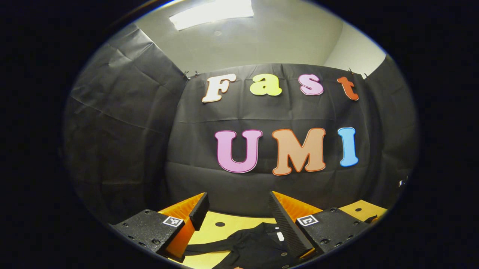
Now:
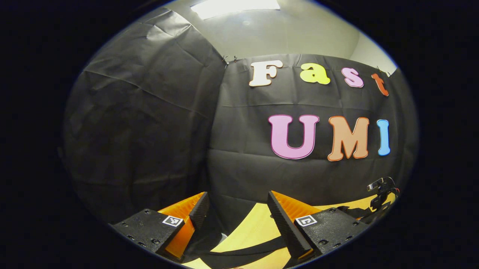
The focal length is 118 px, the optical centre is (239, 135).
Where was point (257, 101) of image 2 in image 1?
[206, 117]
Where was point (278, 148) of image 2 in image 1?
[224, 163]
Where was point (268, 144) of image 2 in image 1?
[215, 158]
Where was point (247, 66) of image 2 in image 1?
[204, 81]
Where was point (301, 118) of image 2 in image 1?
[244, 133]
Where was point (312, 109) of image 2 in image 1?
[257, 123]
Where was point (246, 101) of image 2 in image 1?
[198, 117]
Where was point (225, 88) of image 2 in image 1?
[182, 104]
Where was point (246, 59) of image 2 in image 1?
[205, 74]
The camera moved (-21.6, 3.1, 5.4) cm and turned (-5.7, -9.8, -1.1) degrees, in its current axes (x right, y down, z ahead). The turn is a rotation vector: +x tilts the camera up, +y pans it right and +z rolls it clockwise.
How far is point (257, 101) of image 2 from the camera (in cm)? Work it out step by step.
Match in image 1: (206, 117)
Lens distortion: too large to triangulate
Depth by eye ≈ 77.9 cm
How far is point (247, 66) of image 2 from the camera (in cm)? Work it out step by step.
Match in image 1: (204, 81)
Lens distortion: too large to triangulate
Depth by eye ≈ 86.4 cm
